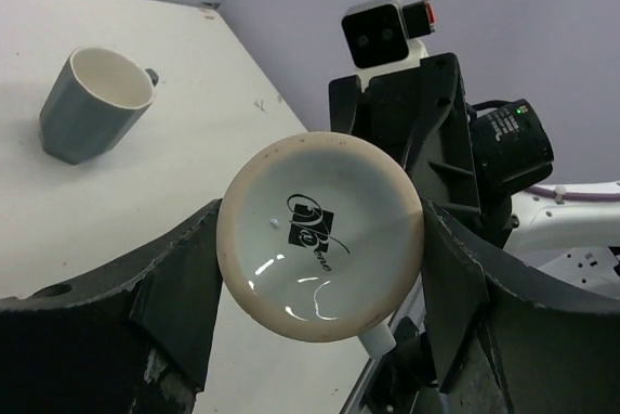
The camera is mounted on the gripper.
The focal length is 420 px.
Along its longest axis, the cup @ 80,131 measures 4.9 in.
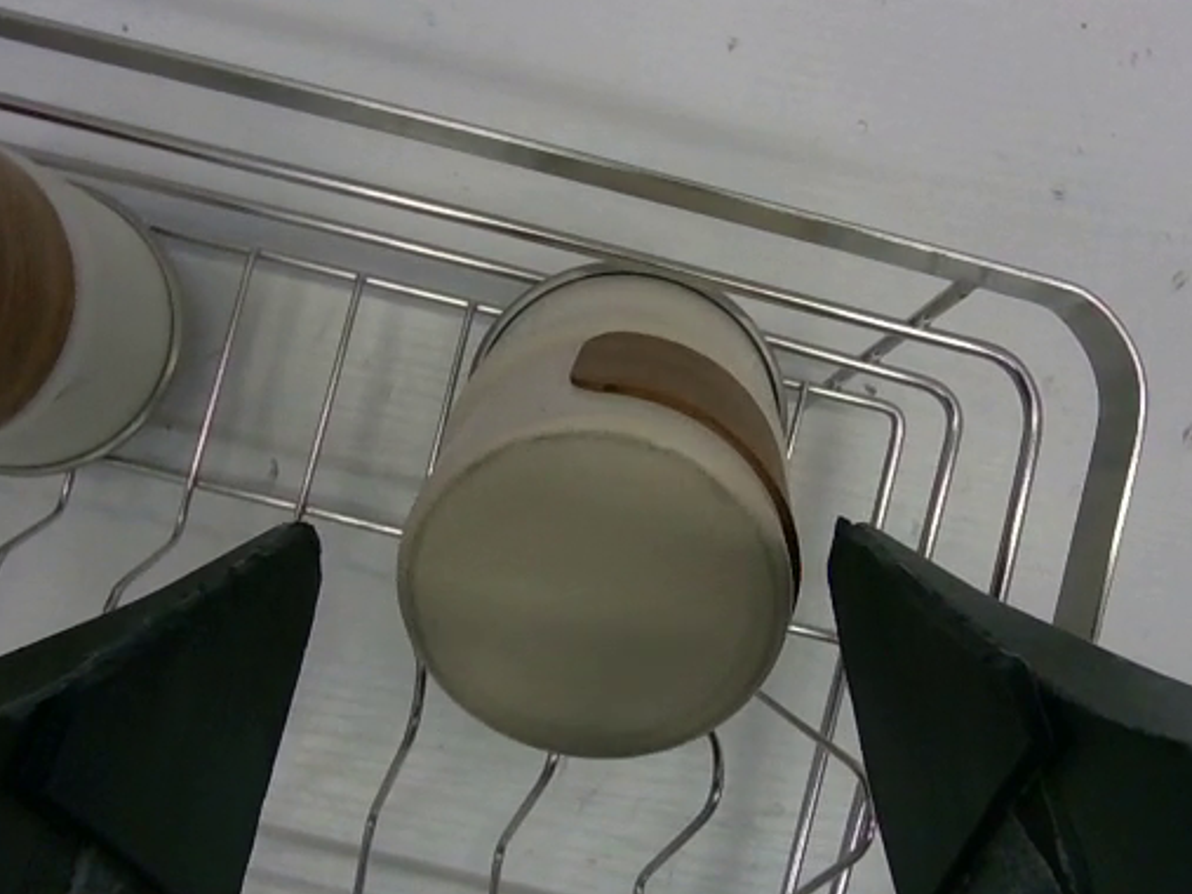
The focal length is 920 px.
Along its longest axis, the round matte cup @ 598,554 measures 3.8 in.
